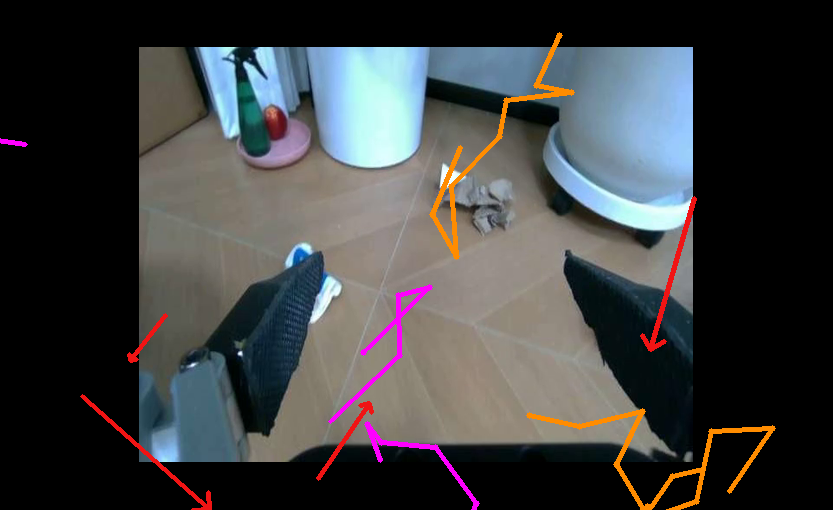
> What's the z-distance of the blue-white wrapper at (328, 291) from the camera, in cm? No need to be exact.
Roughly 55 cm.
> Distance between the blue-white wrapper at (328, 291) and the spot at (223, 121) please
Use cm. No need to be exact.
62 cm
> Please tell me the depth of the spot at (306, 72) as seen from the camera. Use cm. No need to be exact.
Maybe 106 cm.
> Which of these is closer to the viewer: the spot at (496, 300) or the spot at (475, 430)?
The closer one is the spot at (475, 430).
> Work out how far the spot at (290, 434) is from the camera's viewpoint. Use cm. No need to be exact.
I'd estimate 43 cm.
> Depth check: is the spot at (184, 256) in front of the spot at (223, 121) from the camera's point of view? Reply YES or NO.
YES
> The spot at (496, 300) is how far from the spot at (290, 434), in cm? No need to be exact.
It comes to 44 cm.
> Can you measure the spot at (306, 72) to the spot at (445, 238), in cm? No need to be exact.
I'd say 78 cm.
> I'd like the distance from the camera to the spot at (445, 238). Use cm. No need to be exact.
That's 70 cm.
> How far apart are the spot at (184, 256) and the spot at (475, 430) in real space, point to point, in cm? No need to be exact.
About 67 cm, straight-line.
